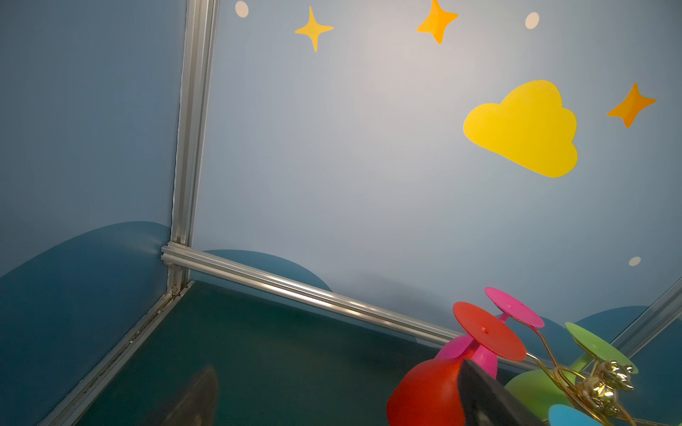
Comparing how far pixel 567,387 and pixel 608,320 are from the camera, the nearer is pixel 567,387.
Comparing how far pixel 591,233 and pixel 100,409 are from the camera, the nearer is pixel 100,409.
Comparing how far pixel 104,222 and pixel 595,65 are from the camera, the nearer is pixel 104,222.
The image puts pixel 481,100 at a depth of 17.2 in.
The vector from pixel 567,387 to pixel 100,409 has a length of 22.5 in.
As the crow flies, pixel 104,222 to pixel 481,100 is 25.6 in.
